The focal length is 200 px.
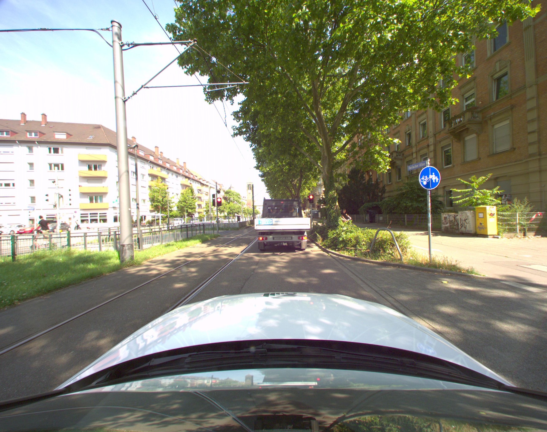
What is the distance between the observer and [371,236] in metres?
7.09

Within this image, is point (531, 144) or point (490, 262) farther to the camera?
point (531, 144)

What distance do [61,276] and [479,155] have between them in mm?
23989

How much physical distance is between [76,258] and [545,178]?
74.7 feet

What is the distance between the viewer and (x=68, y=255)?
7.82 metres

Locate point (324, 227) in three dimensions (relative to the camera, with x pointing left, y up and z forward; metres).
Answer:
(-2.79, -0.71, 12.10)

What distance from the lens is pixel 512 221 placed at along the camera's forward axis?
8.93 metres

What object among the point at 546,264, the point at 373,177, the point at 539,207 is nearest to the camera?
the point at 546,264

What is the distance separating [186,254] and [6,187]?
166 feet

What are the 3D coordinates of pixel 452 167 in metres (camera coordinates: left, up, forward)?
(-15.34, 4.08, 17.89)

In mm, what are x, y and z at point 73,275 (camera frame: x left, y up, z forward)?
(5212, -1523, 5236)

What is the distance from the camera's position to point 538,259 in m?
5.52

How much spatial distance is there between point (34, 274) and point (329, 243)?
29.6 ft

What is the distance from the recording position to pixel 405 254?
6.02 meters

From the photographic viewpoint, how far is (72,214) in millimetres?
36082

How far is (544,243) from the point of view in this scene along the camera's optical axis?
284 inches

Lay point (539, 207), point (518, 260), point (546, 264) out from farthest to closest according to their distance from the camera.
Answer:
1. point (539, 207)
2. point (518, 260)
3. point (546, 264)

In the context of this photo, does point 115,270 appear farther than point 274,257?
No

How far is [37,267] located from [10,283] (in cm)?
165

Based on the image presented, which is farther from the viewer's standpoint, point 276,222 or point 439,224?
point 439,224

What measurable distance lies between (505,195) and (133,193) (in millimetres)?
55599

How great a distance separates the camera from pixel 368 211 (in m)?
24.1

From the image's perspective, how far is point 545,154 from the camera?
11.5 meters
